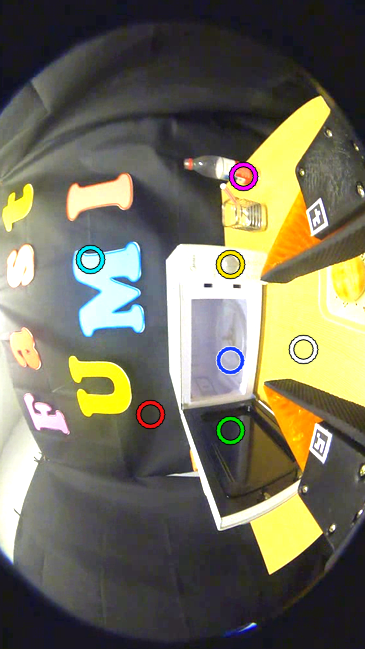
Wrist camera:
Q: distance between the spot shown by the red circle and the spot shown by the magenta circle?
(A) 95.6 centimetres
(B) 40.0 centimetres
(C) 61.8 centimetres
A
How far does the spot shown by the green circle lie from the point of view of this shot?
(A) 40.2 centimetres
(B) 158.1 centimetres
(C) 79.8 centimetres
A
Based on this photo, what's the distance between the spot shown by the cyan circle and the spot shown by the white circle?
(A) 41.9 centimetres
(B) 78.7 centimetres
B
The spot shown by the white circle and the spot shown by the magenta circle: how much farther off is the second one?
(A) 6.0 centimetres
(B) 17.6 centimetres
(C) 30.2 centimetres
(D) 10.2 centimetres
A
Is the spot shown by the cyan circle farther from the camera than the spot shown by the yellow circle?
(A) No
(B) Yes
B
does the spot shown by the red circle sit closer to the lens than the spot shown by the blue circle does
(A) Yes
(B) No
B
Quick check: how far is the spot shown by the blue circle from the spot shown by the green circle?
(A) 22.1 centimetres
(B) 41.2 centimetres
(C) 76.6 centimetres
A
